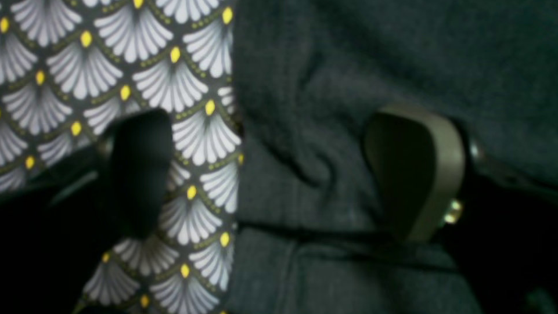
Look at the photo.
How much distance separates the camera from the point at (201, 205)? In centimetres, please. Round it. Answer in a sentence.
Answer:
The point at (201, 205) sits 15 centimetres from the camera.
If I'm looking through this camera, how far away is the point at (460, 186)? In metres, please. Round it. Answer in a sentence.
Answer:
From where the picture was taken, the point at (460, 186) is about 0.07 metres away.
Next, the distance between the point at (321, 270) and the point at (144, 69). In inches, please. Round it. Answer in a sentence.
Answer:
A straight line from the point at (321, 270) to the point at (144, 69) would be 5 inches long.
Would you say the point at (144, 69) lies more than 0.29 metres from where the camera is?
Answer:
Nope
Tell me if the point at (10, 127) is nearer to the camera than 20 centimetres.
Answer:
Yep
